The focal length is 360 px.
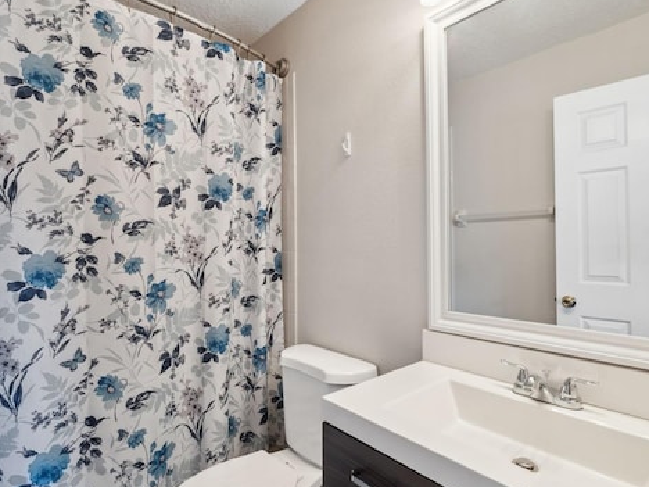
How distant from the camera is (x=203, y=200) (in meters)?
1.53

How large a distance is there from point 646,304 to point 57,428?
1.69 metres

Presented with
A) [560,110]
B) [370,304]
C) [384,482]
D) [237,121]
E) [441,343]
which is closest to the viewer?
[384,482]

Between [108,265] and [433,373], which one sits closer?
[433,373]

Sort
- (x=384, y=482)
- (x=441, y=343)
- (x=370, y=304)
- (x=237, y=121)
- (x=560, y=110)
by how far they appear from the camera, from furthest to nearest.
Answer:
(x=237, y=121) → (x=370, y=304) → (x=441, y=343) → (x=560, y=110) → (x=384, y=482)

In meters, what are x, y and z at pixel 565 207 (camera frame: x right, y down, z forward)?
(0.62, -0.09, 0.93)

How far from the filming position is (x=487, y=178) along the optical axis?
3.57ft

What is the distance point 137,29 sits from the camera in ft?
4.47

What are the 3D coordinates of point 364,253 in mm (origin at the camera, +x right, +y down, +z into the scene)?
(156, 38, 1417)

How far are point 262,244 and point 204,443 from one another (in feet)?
2.87

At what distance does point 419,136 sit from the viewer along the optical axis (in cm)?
122

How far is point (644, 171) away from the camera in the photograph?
2.62 feet

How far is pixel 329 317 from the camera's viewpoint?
1.58 meters

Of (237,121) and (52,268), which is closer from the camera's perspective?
(52,268)

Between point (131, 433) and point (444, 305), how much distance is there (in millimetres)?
1211

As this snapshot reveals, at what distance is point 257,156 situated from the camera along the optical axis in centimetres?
172

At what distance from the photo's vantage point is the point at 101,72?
50.7 inches

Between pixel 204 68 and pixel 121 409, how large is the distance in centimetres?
137

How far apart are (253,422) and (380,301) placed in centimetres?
89

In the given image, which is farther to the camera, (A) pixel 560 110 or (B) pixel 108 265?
(B) pixel 108 265

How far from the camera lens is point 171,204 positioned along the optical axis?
1.44 m

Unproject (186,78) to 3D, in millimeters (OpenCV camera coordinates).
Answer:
(-557, -667, 1483)

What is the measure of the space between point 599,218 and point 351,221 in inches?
32.3
